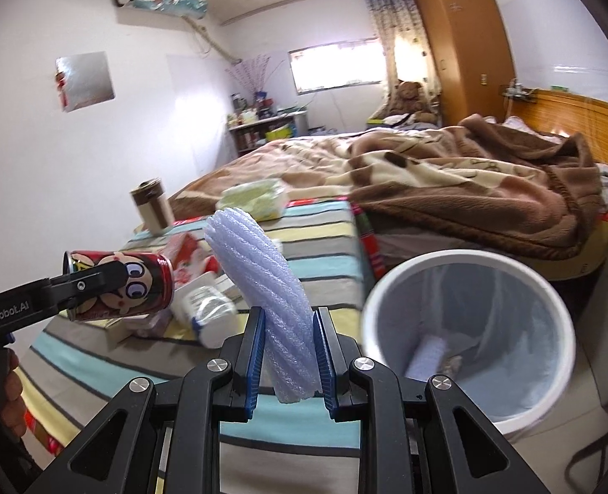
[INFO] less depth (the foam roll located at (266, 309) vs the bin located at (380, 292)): the foam roll
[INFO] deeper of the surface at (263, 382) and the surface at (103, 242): the surface at (103, 242)
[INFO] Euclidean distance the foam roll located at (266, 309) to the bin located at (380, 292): 18.2 centimetres
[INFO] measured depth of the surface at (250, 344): 8.6 centimetres
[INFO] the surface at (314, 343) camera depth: 10.7 centimetres
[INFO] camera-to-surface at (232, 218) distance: 14.1 centimetres
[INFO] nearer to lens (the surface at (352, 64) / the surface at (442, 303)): the surface at (442, 303)
